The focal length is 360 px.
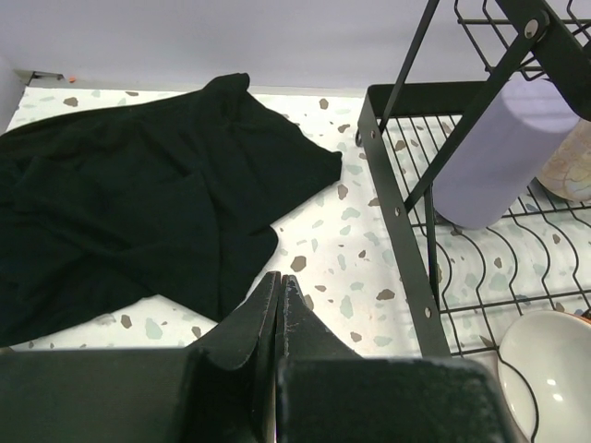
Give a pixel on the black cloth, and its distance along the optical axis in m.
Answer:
(120, 221), 0.332 m

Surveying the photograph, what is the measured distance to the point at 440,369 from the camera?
0.107 feet

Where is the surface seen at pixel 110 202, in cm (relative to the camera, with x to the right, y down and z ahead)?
(-18.5, -2.1, 34.6)

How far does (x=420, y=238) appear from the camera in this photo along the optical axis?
0.389 metres

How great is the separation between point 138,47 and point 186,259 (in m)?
0.296

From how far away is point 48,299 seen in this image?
310mm

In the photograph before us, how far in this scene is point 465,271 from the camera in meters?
0.372

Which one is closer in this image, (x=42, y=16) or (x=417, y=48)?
(x=417, y=48)

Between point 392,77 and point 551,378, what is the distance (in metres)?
0.400

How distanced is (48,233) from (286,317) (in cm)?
32.5

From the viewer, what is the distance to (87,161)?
38.4cm

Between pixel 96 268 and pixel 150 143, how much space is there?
0.500ft

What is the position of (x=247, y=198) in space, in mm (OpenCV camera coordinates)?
(-56, -27, 379)

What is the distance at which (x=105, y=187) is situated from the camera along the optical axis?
36.0 centimetres

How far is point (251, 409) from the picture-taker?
52 mm

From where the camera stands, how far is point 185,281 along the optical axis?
1.073 feet

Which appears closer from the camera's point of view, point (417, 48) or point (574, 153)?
point (417, 48)

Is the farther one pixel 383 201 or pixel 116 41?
pixel 116 41
